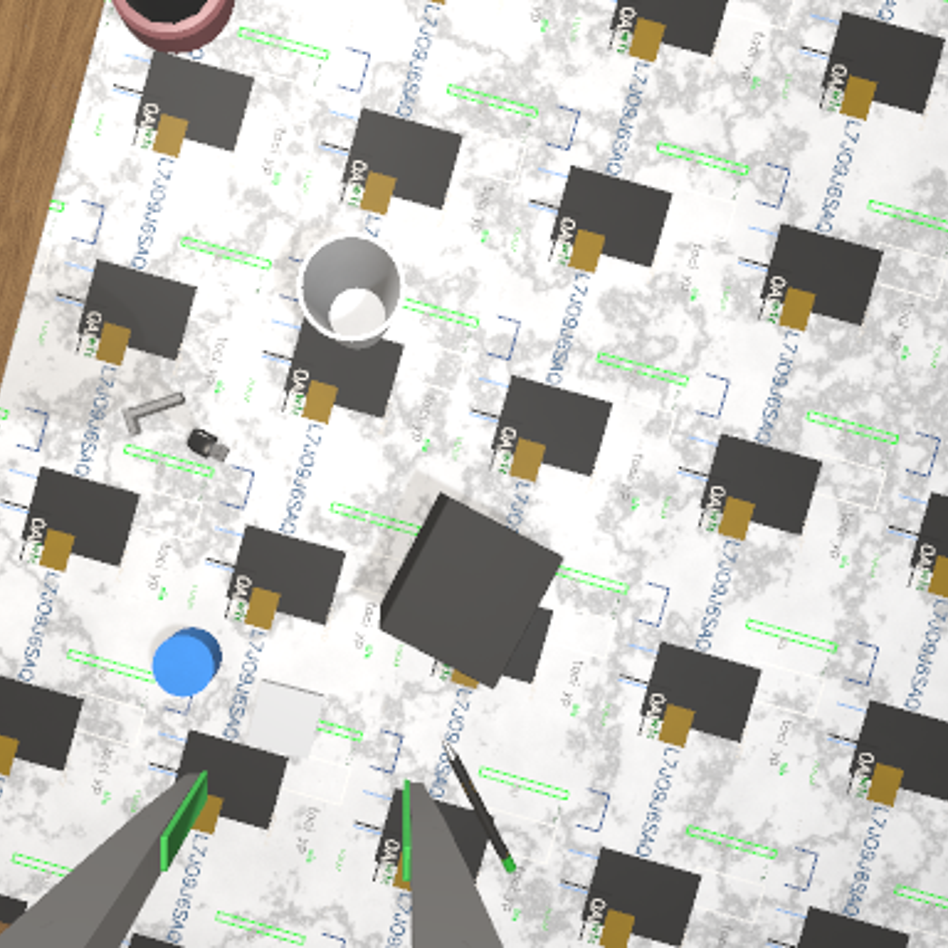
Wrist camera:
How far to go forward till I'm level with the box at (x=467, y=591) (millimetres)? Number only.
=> 294
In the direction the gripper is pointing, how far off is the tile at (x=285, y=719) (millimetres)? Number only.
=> 365
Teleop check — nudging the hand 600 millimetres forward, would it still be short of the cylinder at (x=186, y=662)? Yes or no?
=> no
